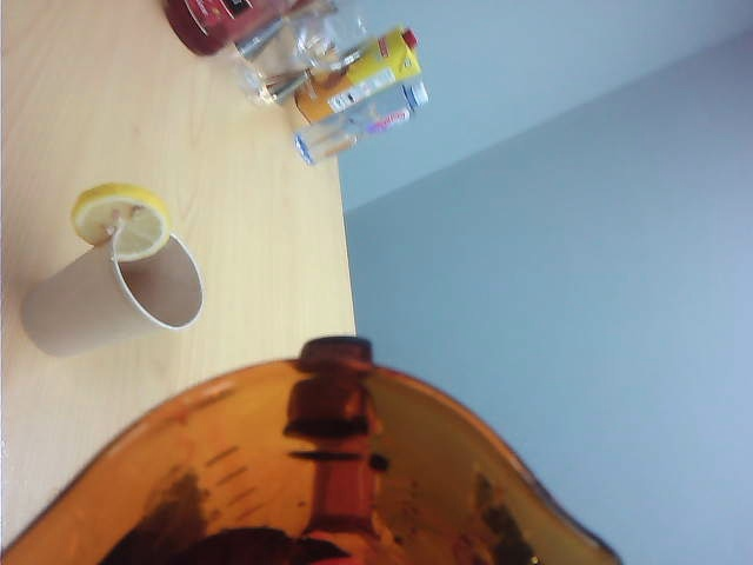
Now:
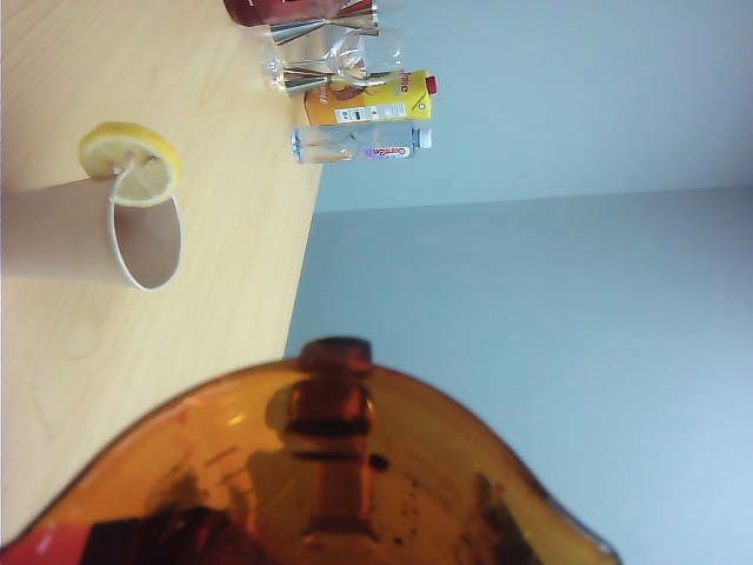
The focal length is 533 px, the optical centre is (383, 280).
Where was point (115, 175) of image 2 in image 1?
[111, 236]
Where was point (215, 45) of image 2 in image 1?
[188, 84]
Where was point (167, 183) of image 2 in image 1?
[160, 225]
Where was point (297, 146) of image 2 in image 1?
[303, 149]
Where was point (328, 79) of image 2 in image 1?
[309, 74]
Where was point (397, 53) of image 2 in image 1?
[359, 22]
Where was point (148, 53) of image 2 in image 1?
[125, 116]
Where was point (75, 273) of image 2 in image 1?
[113, 334]
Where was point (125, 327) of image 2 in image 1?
[190, 368]
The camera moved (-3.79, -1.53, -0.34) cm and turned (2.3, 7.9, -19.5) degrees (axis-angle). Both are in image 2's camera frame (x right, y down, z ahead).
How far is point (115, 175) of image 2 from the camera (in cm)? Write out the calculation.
Same point in image 1: (111, 236)
Lens distortion: small
Corrected for the turn = (111, 236) rotated by (-2.3, -7.9, 19.5) degrees = (44, 146)
Parallax in x = 44 - 115 = -71 px
Pixels from centre = 44 - 383 = -339 px
Depth = (focal length × move right - pixels from centre × move ahead) / parallax = (533 × (-3.79) - (-339) × (-0.34)) / (-71) = (-2020.07 - 115.26) / (-71) = -2135.33 / (-71) = 30.1 cm
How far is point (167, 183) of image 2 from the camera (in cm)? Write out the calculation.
Same point in image 1: (160, 225)
Lens distortion: small
Corrected for the turn = (160, 225) rotated by (-2.3, -7.9, 19.5) degrees = (101, 155)
Parallax in x = 101 - 167 = -66 px
Pixels from centre = 101 - 383 = -282 px
Depth = (focal length × move right - pixels from centre × move ahead) / parallax = (533 × (-3.79) - (-282) × (-0.34)) / (-66) = (-2020.07 - 95.88) / (-66) = -2115.95 / (-66) = 32.1 cm
